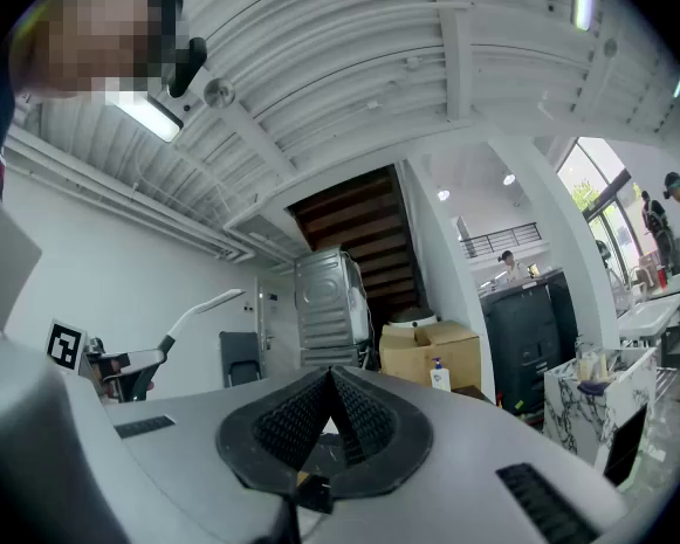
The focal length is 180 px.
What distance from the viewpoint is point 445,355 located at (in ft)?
2.508

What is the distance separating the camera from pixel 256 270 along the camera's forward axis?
2.948 metres

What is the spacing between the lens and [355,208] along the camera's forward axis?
2.005 metres

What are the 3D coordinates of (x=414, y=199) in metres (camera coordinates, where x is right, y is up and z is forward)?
(0.794, 0.773, 1.730)

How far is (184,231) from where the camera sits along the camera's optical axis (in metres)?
1.562

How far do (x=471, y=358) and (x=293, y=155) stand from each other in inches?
81.74

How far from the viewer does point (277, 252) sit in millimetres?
2589

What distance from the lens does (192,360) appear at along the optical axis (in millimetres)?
1542

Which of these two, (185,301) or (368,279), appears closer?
(185,301)

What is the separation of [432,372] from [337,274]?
3.167ft

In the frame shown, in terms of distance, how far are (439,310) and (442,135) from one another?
1784mm

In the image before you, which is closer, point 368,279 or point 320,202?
point 320,202

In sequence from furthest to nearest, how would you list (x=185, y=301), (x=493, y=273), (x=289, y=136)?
1. (x=493, y=273)
2. (x=185, y=301)
3. (x=289, y=136)

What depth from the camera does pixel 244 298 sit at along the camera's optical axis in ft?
8.332

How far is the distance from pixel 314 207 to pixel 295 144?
714 mm

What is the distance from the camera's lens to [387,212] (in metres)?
2.009

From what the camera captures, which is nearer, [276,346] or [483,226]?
[276,346]

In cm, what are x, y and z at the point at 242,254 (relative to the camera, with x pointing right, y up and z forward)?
(-143.4, 26.5, 241.5)

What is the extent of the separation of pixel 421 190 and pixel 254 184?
1.690 m

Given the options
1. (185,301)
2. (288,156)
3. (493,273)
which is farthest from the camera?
(493,273)

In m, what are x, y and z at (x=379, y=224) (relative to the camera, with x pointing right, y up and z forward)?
(0.486, 0.588, 2.098)

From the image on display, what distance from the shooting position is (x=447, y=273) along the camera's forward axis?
1276 mm

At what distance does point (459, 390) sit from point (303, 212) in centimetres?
212.5
